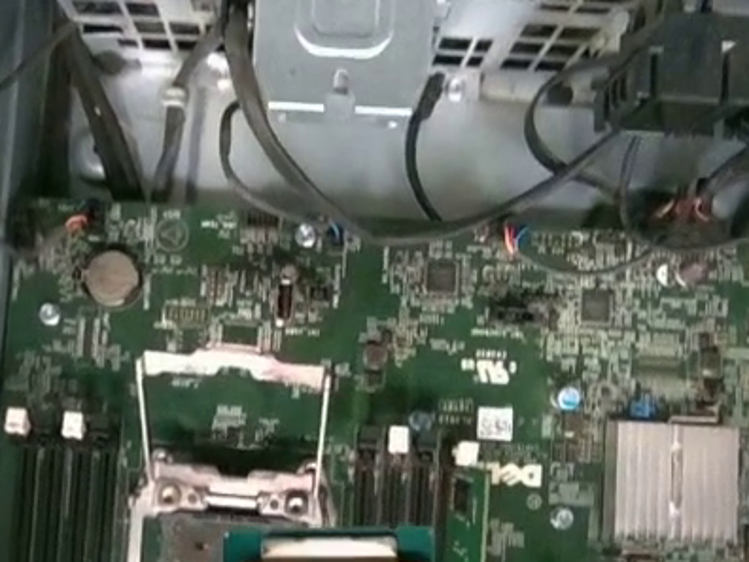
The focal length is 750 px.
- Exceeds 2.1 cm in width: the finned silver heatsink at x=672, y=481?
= yes
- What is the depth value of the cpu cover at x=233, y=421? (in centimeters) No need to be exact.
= 28
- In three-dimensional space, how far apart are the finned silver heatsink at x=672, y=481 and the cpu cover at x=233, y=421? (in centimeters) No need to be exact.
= 16
